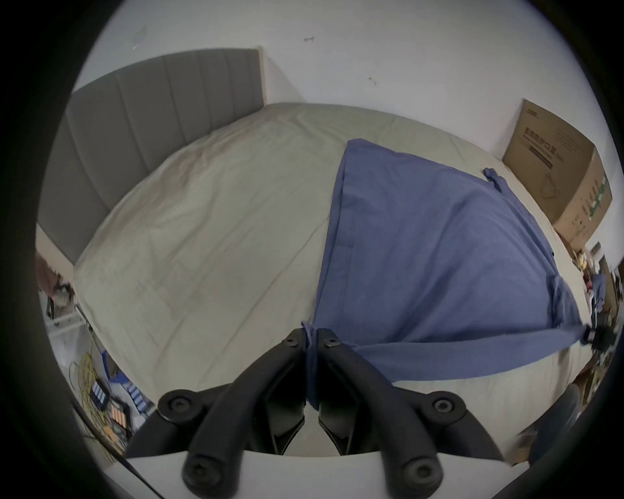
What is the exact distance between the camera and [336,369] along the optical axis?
2.69 inches

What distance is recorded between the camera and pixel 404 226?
0.23 m

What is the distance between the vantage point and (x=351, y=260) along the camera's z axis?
19.3cm

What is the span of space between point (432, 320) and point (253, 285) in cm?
18.1

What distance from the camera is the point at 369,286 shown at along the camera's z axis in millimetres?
176

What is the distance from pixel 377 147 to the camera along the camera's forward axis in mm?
370

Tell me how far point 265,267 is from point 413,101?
42.61 inches

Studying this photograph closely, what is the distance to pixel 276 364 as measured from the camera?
6.9 centimetres

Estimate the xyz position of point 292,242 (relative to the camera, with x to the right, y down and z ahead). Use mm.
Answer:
(-23, -9, 211)

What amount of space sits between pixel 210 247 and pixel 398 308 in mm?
221

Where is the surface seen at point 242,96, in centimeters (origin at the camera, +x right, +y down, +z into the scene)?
(-31.6, -70.0, 60.5)

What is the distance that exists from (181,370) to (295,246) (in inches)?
6.99

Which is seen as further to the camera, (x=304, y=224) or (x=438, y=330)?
(x=304, y=224)

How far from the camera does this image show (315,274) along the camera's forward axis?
18.6 centimetres

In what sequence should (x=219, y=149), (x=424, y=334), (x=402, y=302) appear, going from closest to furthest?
(x=424, y=334)
(x=402, y=302)
(x=219, y=149)

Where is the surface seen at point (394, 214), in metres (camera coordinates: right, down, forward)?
(0.114, -0.050, 0.238)

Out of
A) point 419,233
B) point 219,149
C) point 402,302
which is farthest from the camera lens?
point 219,149

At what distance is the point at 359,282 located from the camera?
0.585 feet

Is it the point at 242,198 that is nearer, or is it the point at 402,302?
the point at 402,302

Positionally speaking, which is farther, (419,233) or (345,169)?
(345,169)

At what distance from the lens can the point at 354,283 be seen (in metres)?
0.18

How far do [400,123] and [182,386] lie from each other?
0.96 meters

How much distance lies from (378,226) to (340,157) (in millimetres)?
204
